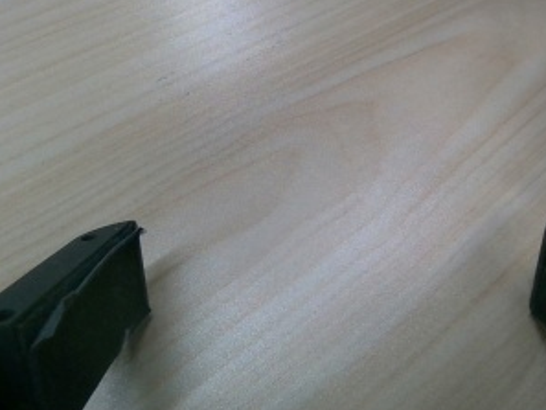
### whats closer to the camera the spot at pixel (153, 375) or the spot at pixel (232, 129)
The spot at pixel (153, 375)

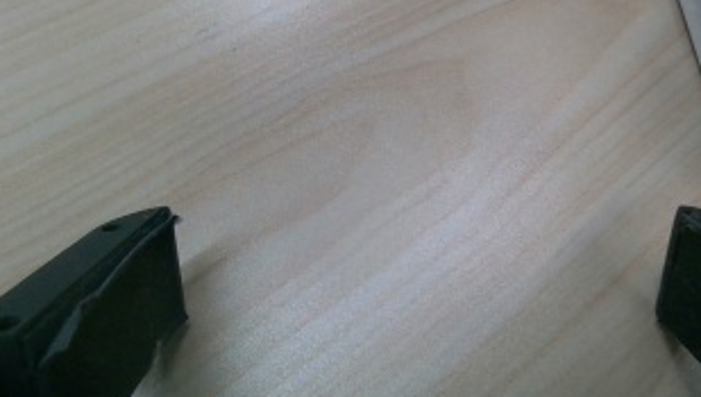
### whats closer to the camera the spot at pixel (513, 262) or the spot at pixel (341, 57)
The spot at pixel (513, 262)

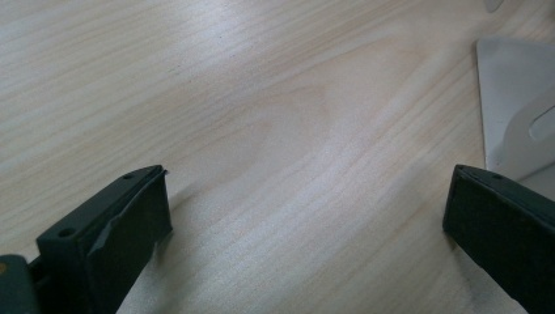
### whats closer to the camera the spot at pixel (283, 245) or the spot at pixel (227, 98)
The spot at pixel (283, 245)

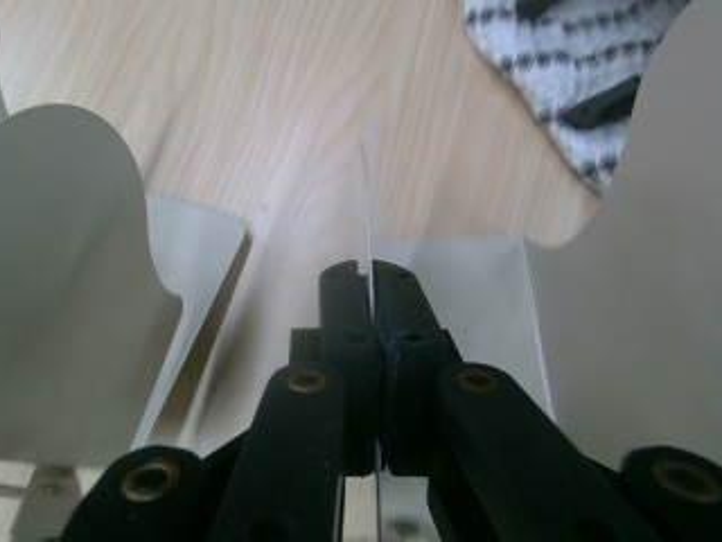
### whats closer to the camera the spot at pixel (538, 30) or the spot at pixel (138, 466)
The spot at pixel (138, 466)

